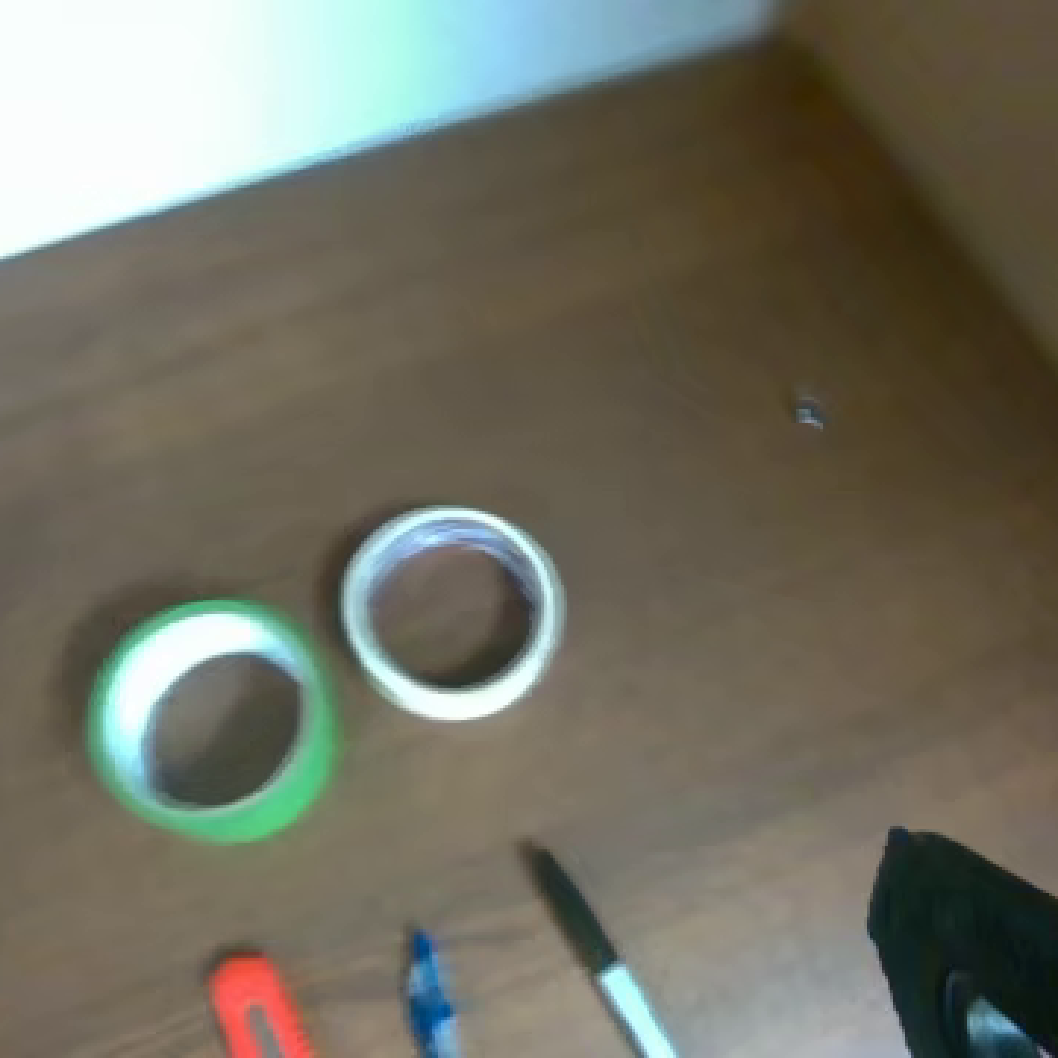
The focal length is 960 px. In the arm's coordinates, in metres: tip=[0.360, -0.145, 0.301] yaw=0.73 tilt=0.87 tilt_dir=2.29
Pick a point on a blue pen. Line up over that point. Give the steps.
Blue pen: pixel (427, 1003)
Where the gripper would land: (421, 954)
Gap right in the image ≈ 0.002 m
Gap up in the image ≈ -0.018 m
Image right, in the arm's axes = (cos(yaw), sin(yaw)) = (cos(0.73), sin(0.73)) = (0.745, 0.667)
Image up, in the arm's axes = (-sin(yaw), cos(yaw)) = (-0.667, 0.745)
Move = gap right × image right + gap up × image up = 0.002 × (0.745, 0.667) + (-0.018) × (-0.667, 0.745) = (0.013, -0.012) m
Goal = tip + move = (0.360, -0.145) + (0.013, -0.012) = (0.373, -0.157) m
Distance to move = √(0.013² + (-0.012)²) = 0.018 m
Already lined up (within 0.02 m)? 0.018 < 0.02, so yes
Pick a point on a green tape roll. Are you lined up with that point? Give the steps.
Green tape roll: pixel (213, 630)
Where the gripper would land: (421, 954)
Gap right in the image ≈ -0.089 m
Gap up in the image ≈ 0.121 m
Image right, in the arm's axes = (cos(yaw), sin(yaw)) = (cos(0.73), sin(0.73)) = (0.745, 0.667)
Image up, in the arm's axes = (-sin(yaw), cos(yaw)) = (-0.667, 0.745)
Move = gap right × image right + gap up × image up = -0.089 × (0.745, 0.667) + 0.121 × (-0.667, 0.745) = (-0.147, 0.031) m
Goal = tip + move = (0.360, -0.145) + (-0.147, 0.031) = (0.213, -0.114) m
Distance to move = √((-0.147)² + 0.031²) = 0.150 m
Lined up (within 0.02 m)? 0.150 ≥ 0.02, so no
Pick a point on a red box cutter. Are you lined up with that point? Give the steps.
Red box cutter: pixel (257, 1015)
Where the gripper would land: (421, 954)
Gap right in the image ≈ -0.063 m
Gap up in the image ≈ -0.022 m
Image right, in the arm's axes = (cos(yaw), sin(yaw)) = (cos(0.73), sin(0.73)) = (0.745, 0.667)
Image up, in the arm's axes = (-sin(yaw), cos(yaw)) = (-0.667, 0.745)
Move = gap right × image right + gap up × image up = -0.063 × (0.745, 0.667) + (-0.022) × (-0.667, 0.745) = (-0.032, -0.058) m
Goal = tip + move = (0.360, -0.145) + (-0.032, -0.058) = (0.328, -0.203) m
Distance to move = √((-0.032)² + (-0.058)²) = 0.066 m
Lined up (within 0.02 m)? 0.066 ≥ 0.02, so no
